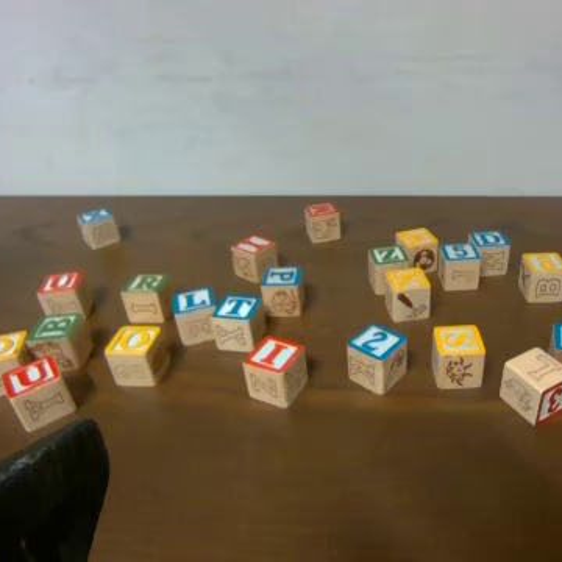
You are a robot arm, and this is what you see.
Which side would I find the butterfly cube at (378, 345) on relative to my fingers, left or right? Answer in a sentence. That's right.
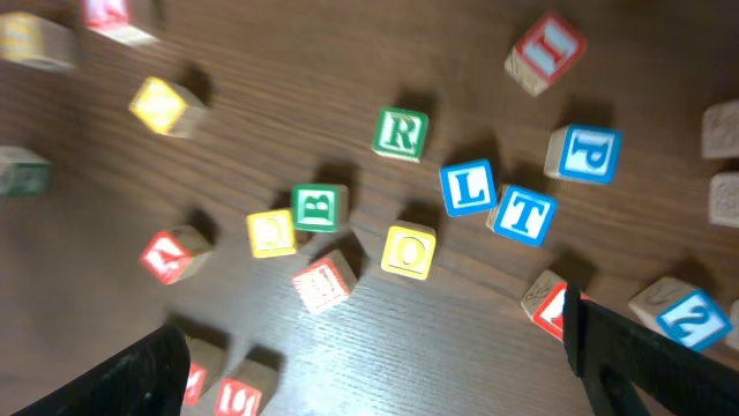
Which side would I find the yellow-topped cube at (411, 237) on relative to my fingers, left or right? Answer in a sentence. That's right.
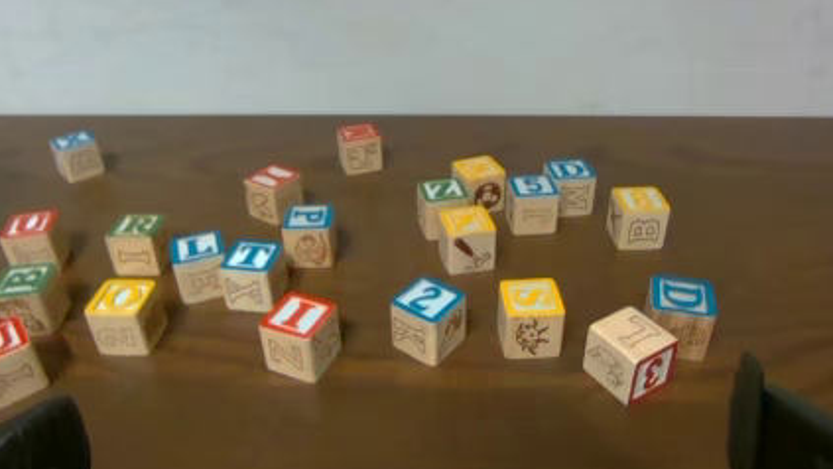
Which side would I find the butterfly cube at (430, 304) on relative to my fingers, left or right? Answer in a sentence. That's right.
